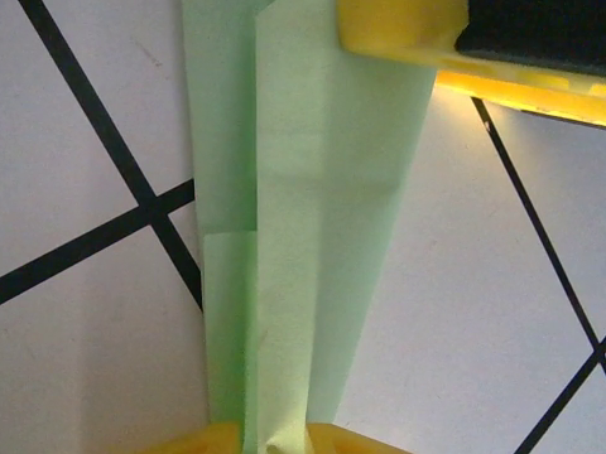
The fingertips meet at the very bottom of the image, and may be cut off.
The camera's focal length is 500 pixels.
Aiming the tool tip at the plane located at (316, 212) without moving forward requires 0.9 cm right and 3.7 cm up.
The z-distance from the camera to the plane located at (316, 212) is 10.2 cm.
